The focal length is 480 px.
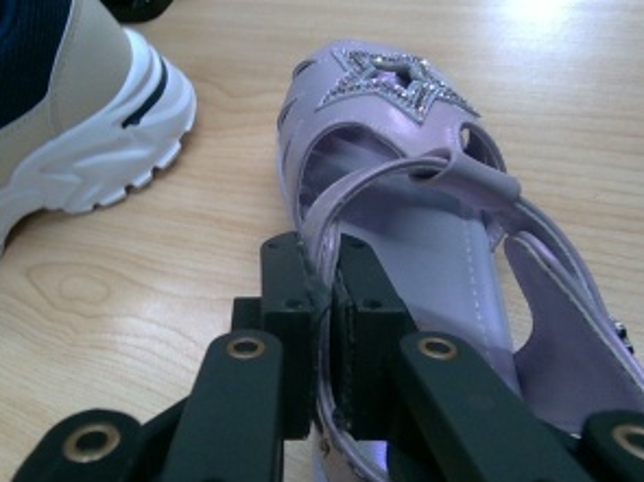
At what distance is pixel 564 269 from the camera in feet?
0.35

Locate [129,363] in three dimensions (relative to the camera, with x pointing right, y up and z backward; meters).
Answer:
(-0.068, -0.043, -0.160)

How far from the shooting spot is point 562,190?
18.1 centimetres

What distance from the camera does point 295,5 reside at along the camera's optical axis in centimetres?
28.2

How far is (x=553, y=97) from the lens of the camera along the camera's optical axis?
0.21 m

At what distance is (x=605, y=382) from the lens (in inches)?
3.93

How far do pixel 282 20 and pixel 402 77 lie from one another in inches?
6.02

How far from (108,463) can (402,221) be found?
0.338ft

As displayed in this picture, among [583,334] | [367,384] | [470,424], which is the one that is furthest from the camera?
[583,334]

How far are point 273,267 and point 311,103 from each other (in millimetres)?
78

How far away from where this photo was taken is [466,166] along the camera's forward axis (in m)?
0.10

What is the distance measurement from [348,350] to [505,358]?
0.174ft

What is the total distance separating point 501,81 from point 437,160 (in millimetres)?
139

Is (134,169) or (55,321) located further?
(134,169)

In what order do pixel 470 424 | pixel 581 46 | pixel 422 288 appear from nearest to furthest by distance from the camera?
1. pixel 470 424
2. pixel 422 288
3. pixel 581 46

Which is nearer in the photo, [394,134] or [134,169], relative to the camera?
[394,134]

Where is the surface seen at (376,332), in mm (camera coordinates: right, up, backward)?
(9, -15, -79)

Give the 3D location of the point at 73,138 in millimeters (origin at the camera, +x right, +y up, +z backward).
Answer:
(-100, 41, -180)

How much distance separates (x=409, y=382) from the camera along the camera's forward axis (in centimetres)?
7.0

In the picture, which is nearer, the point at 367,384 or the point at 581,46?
the point at 367,384

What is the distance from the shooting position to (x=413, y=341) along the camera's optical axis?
7.5 centimetres

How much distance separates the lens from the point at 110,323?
171 mm

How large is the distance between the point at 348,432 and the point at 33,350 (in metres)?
0.14
